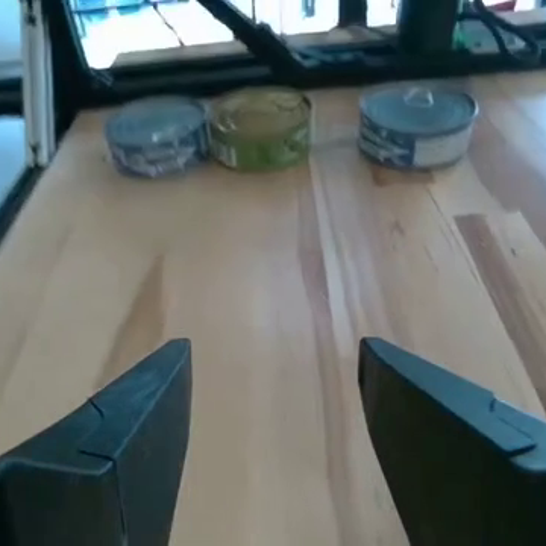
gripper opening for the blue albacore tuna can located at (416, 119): 7.8 cm
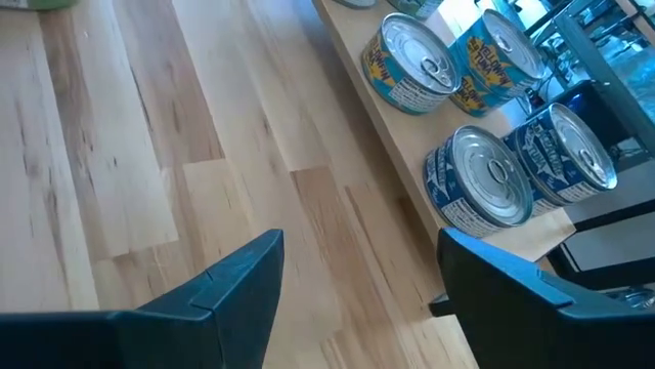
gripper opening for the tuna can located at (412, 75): 7.6 cm
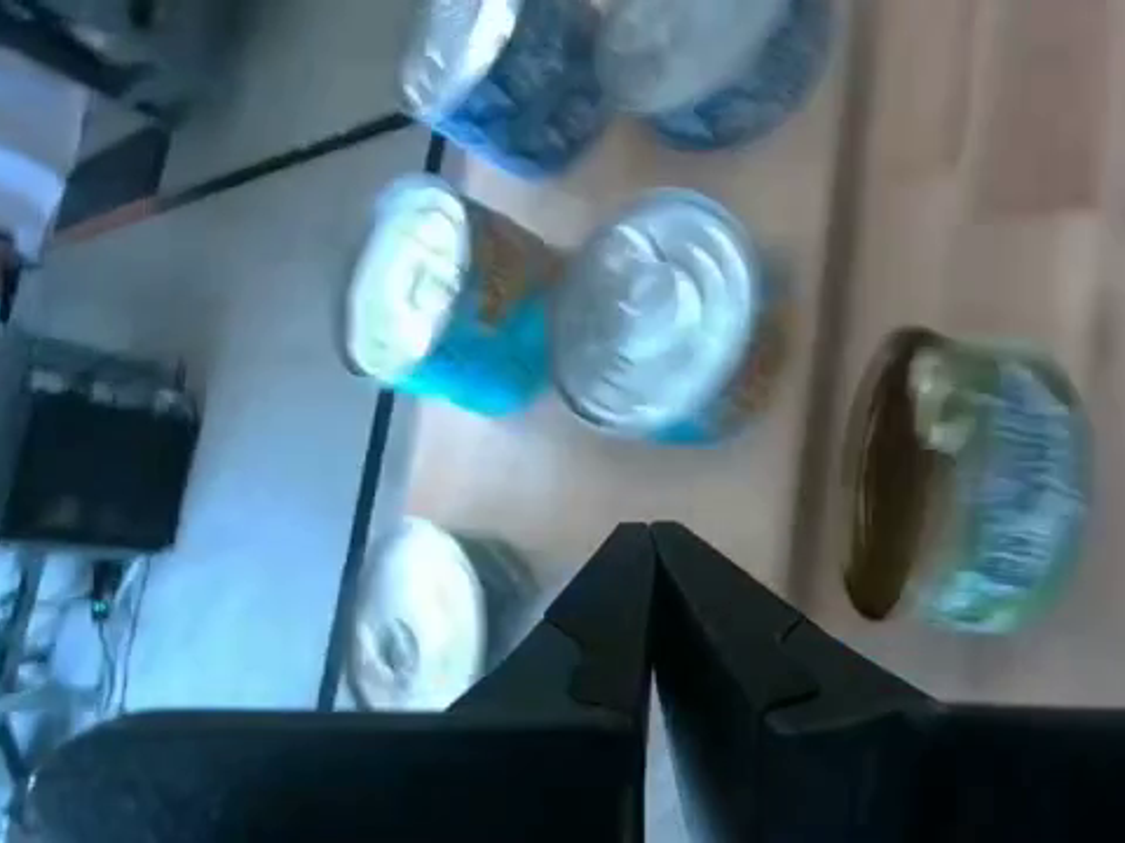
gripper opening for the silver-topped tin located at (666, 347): 8.2 cm
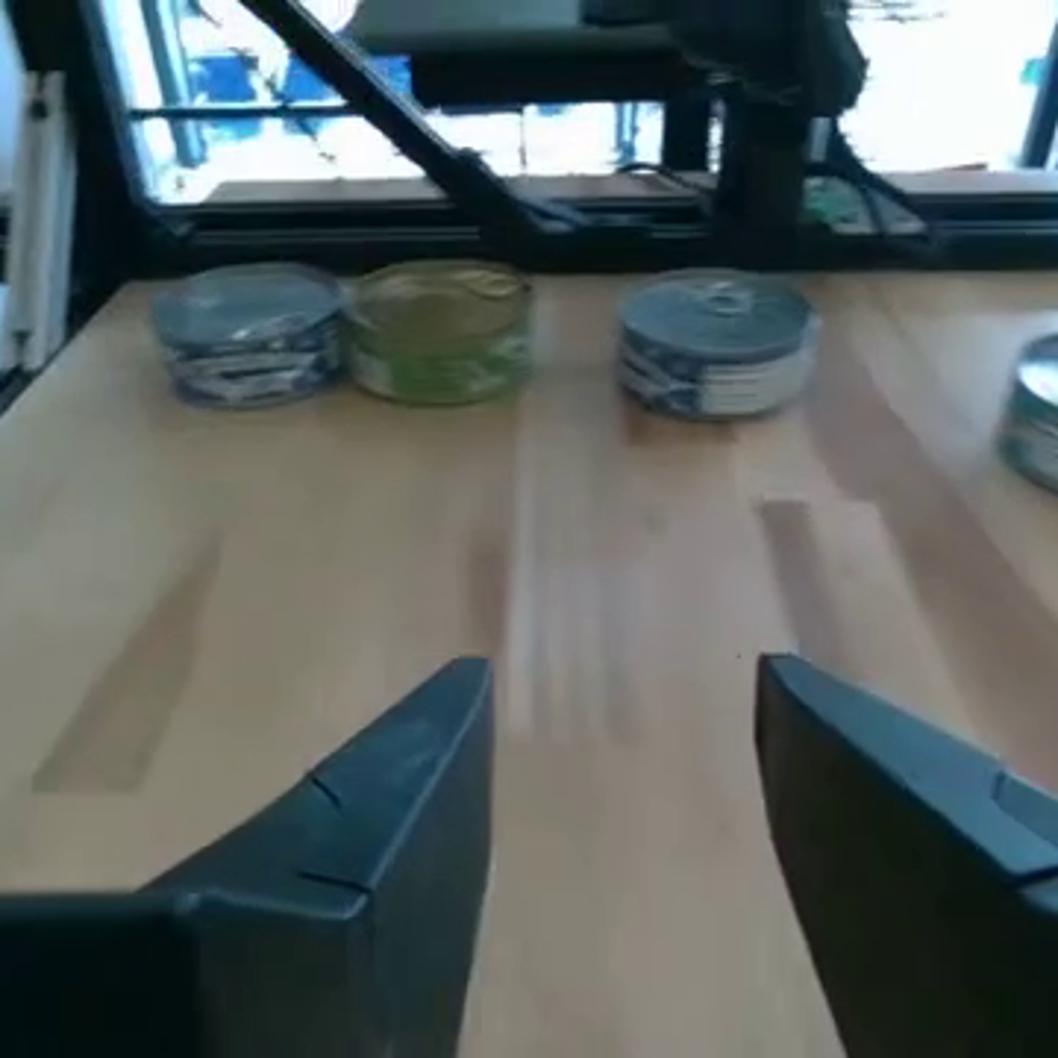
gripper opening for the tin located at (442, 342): 7.6 cm
